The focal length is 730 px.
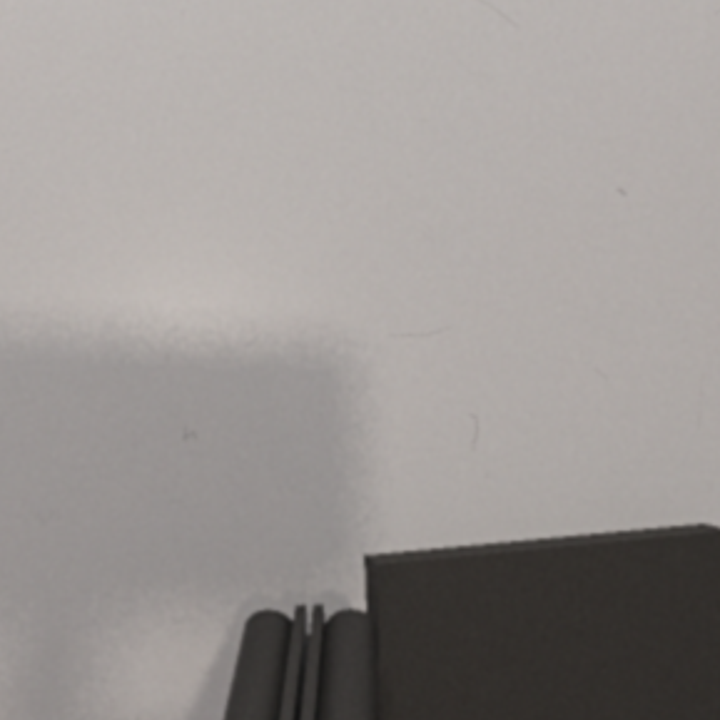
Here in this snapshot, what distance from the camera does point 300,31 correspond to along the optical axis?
12.8 cm

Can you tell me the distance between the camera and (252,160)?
12.4 centimetres

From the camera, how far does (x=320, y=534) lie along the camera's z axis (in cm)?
12.3

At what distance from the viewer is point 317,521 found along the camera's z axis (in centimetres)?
12.3

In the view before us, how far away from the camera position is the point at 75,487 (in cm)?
11.4

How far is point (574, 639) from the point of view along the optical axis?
124 mm

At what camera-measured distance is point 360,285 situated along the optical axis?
12.7 centimetres

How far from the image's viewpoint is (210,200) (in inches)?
4.80

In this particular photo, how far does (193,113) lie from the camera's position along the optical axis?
12.2 cm
